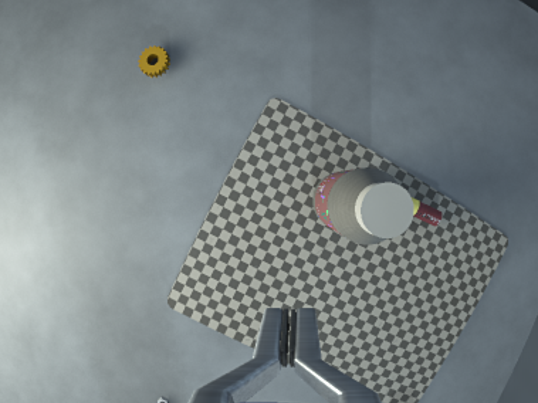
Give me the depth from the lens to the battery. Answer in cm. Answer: 33.7
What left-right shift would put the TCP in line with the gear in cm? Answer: 11.8 to the left
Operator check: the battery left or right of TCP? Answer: right
